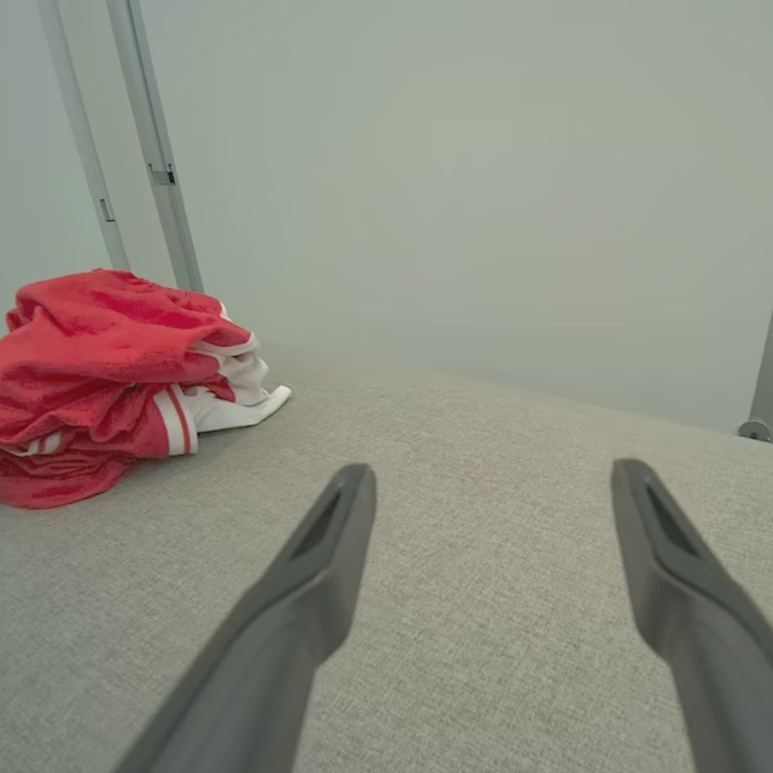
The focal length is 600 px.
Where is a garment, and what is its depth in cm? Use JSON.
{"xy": [119, 372], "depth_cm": 33.4}
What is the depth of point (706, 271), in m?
0.67
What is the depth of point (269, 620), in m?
0.07
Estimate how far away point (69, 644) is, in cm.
26.7
